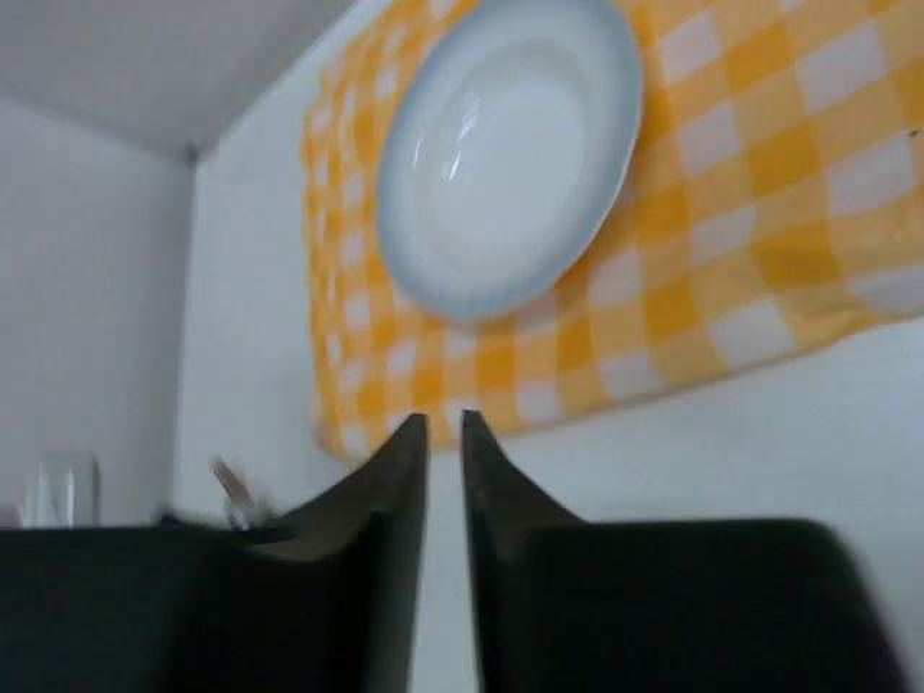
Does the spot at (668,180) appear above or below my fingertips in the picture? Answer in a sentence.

The spot at (668,180) appears above the fingertips in the picture.

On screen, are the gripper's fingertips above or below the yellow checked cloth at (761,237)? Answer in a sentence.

The gripper's fingertips appear below the yellow checked cloth at (761,237) in the photo.

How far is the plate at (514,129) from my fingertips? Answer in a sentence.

Measured at the fingertips, my distance to the plate is 22.0 cm.

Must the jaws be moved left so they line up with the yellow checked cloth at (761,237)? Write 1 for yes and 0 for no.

0

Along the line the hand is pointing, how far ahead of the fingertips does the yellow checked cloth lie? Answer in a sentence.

For the fingertips to be even with the yellow checked cloth, the arm must advance 8.9 cm.

